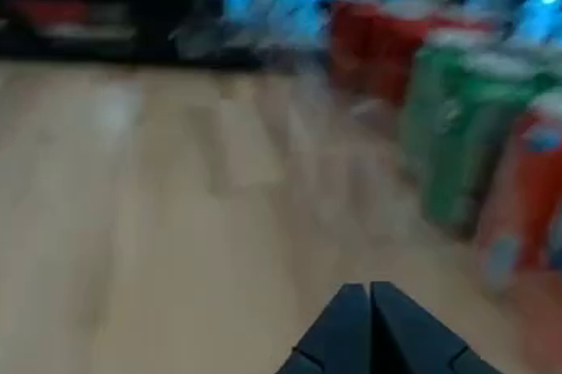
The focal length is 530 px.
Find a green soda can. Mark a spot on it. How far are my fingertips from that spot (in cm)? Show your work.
Where the fingertips would meet: pixel (355, 302), depth ≈ 10.9 cm
Green soda can: pixel (499, 88), depth ≈ 35.4 cm
Forward = object depth - fingertip depth = 35.4 - 10.9 = 24.5 cm
Right of the fingertips ≈ 12.0 cm
Down from the fingertips ≈ -10.1 cm
Distance = sqrt(forward^2 + right^2 + down^2) = sqrt(24.5^2 + 12.0^2 + (-10.1)^2) = 29.1 cm
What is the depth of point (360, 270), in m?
0.36
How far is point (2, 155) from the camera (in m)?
0.43
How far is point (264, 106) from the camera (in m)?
0.60
